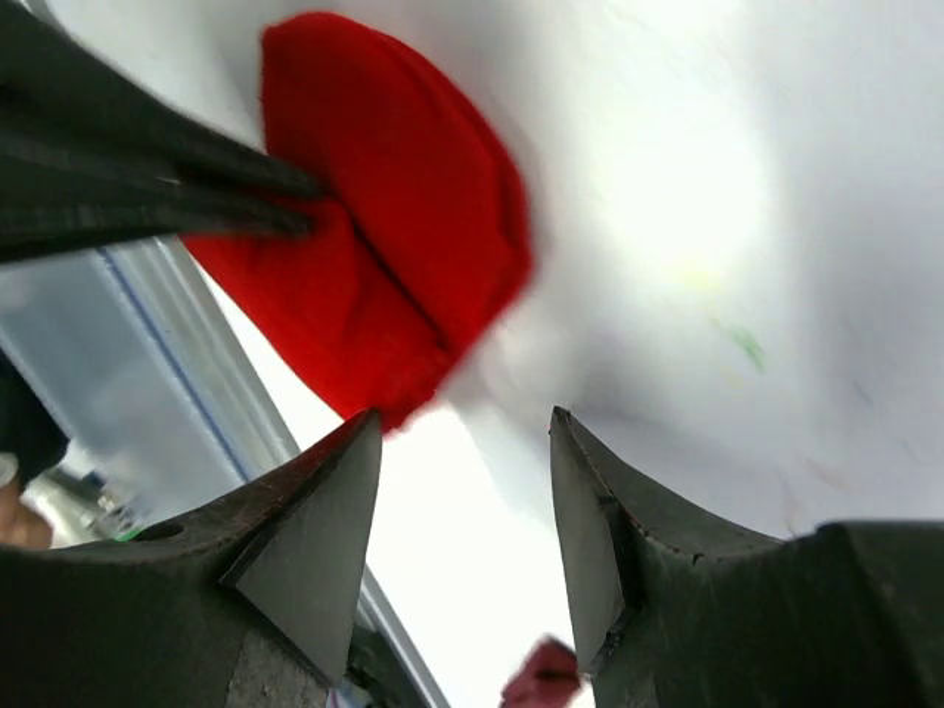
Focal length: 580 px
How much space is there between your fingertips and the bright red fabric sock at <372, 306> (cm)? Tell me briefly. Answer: The fingertips are 3.8 cm from the bright red fabric sock at <372, 306>.
